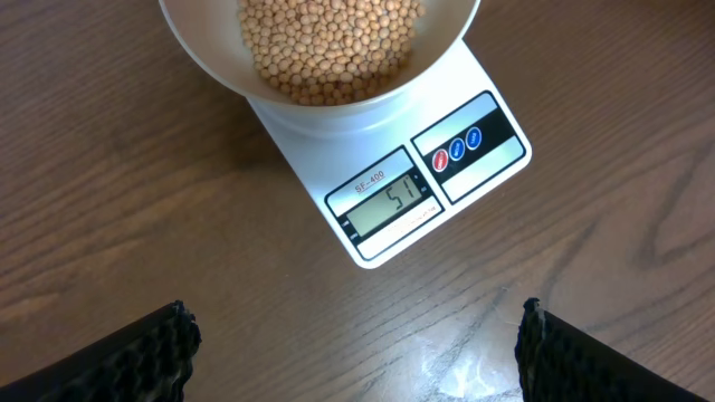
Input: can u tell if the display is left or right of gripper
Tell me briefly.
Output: Right, as far as I can tell.
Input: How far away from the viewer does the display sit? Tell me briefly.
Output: It's 253mm away.
